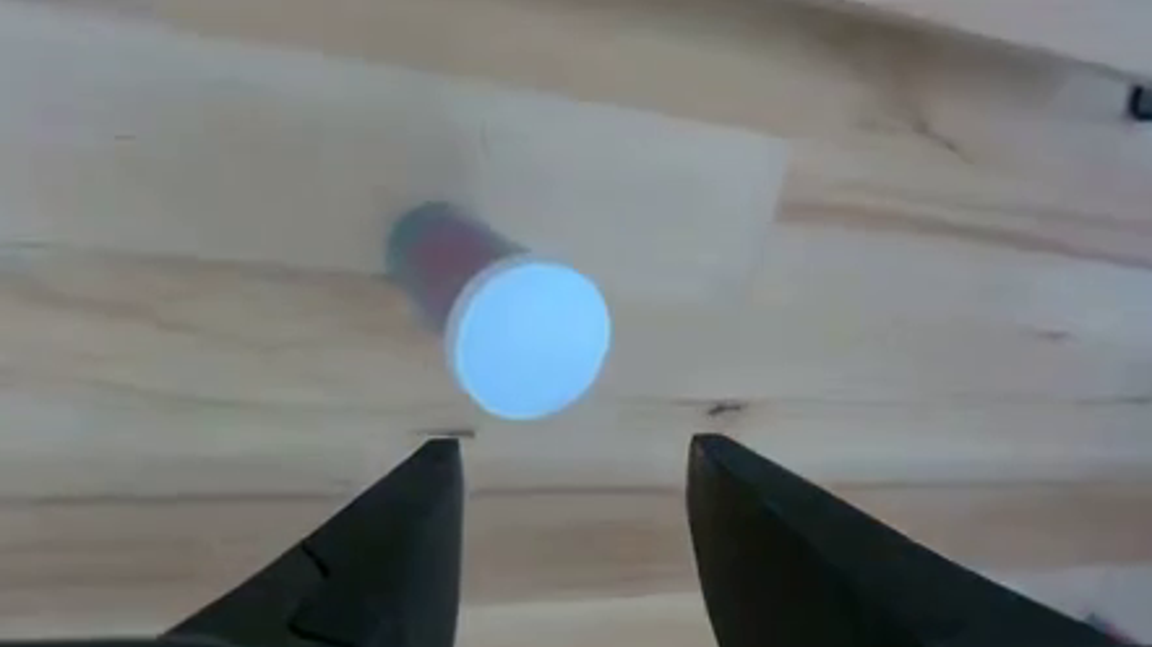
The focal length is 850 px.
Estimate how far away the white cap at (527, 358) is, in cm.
13.6
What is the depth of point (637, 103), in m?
0.194
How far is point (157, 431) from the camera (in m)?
0.181
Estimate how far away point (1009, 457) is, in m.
0.275
